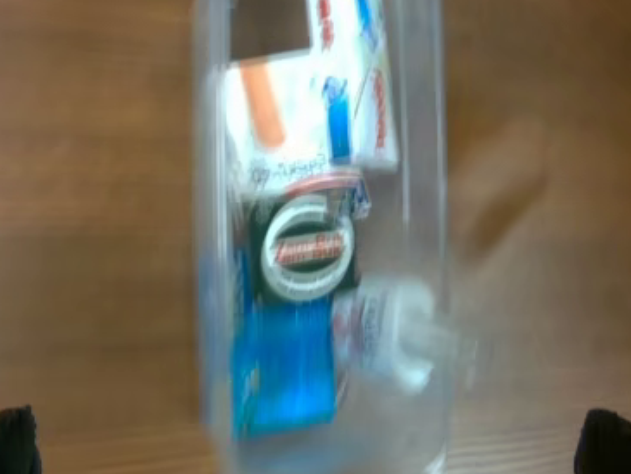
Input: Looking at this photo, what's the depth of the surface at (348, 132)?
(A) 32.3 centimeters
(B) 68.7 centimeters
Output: (A)
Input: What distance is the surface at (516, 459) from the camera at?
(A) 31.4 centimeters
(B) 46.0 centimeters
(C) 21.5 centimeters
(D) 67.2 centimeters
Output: (B)
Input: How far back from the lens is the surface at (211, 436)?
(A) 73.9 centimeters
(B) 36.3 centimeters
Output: (B)
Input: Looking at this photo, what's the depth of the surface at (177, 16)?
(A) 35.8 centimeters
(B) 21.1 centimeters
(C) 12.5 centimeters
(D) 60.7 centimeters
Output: (A)
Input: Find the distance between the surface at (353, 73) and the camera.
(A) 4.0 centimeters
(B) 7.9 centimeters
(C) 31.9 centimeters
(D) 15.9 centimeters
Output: (C)
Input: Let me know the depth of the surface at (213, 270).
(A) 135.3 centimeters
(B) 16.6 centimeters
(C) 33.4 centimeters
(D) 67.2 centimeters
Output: (C)
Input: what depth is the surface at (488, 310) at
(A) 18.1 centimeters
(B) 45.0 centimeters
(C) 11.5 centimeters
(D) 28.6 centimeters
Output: (B)
